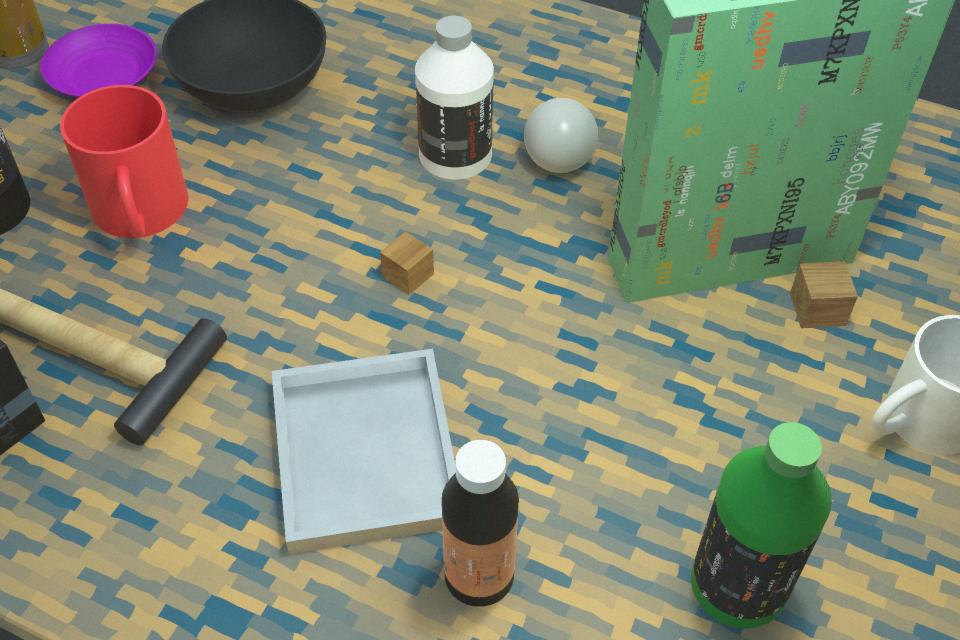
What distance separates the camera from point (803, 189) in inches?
35.42

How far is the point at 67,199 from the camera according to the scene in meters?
1.033

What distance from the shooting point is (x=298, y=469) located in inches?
33.69

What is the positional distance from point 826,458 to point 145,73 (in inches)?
28.20

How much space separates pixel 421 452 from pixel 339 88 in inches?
16.94

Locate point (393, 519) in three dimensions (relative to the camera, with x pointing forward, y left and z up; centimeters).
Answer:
(81.3, 6.1, -14.0)

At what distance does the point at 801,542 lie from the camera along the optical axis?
69.2cm

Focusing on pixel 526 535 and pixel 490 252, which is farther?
pixel 490 252

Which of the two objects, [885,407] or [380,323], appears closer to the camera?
[885,407]

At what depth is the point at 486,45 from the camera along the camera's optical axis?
46.21 inches

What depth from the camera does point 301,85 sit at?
3.525ft

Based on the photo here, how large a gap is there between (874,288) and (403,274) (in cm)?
39.6

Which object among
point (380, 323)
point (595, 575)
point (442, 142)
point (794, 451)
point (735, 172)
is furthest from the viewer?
point (442, 142)

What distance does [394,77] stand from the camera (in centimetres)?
114.1

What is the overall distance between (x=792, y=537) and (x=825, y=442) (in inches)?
8.24

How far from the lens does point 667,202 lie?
2.870ft

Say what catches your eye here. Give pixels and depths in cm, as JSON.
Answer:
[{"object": "mug", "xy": [129, 171], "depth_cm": 94.6}]

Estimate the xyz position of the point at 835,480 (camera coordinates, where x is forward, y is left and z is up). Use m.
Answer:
(0.856, -0.264, -0.119)
